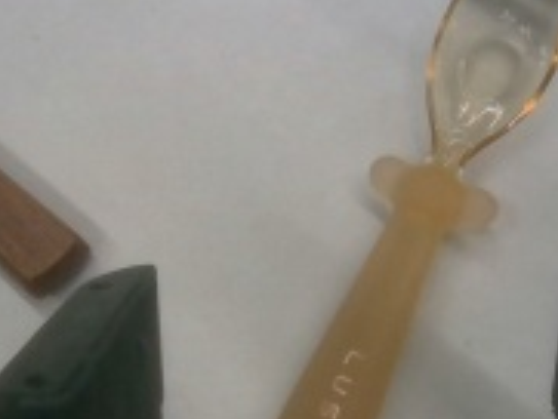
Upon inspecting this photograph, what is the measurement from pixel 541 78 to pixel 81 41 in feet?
0.371

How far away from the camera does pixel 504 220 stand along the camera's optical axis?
0.472 feet

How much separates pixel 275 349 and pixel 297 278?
0.016 m

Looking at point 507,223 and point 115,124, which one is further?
point 115,124

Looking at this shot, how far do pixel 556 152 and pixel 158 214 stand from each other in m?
0.090

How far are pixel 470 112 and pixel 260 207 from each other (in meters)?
0.052

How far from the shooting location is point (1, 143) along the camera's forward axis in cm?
16.9

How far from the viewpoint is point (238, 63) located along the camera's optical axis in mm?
168

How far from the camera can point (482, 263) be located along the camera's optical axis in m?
0.141

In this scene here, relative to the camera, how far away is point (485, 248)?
14.2cm

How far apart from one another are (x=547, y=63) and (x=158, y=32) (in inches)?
3.72

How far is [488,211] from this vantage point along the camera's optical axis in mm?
138

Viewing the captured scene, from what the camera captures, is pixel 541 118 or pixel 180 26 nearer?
pixel 541 118

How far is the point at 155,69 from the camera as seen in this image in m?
0.170

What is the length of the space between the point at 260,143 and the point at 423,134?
0.038 meters

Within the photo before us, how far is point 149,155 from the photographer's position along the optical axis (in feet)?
0.530

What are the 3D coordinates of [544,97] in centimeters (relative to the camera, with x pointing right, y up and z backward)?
(6.0, 2.5, -15.3)

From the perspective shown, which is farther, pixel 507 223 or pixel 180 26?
pixel 180 26

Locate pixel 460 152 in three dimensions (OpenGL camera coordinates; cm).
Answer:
(4.0, 1.2, -14.7)

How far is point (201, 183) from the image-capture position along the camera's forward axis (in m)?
0.157

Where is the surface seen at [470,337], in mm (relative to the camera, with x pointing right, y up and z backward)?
(40, -27, -136)
